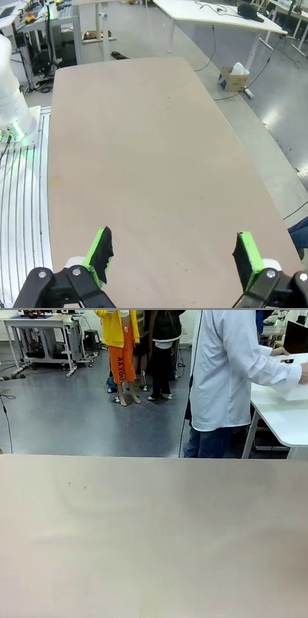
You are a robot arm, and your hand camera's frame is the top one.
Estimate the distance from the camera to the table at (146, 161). roughly 65.2 centimetres
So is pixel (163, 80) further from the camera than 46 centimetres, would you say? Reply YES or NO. YES
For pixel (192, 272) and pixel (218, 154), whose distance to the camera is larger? pixel (218, 154)
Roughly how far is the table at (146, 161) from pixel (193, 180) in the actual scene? roughly 14.4 centimetres
